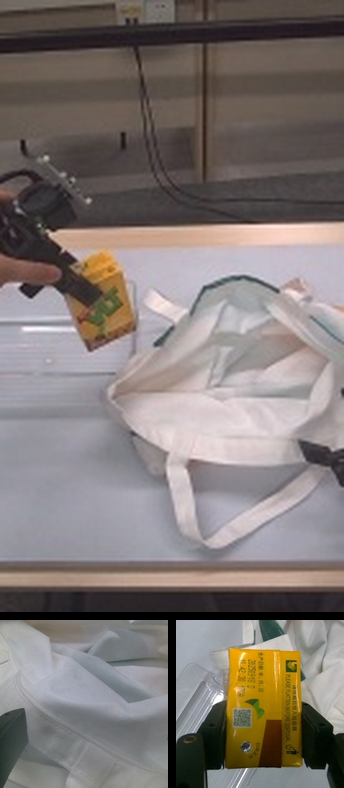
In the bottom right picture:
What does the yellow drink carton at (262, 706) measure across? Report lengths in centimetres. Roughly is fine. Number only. 4
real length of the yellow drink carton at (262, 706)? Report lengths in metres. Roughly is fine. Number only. 0.06
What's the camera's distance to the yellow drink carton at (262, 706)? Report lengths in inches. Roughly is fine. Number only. 3
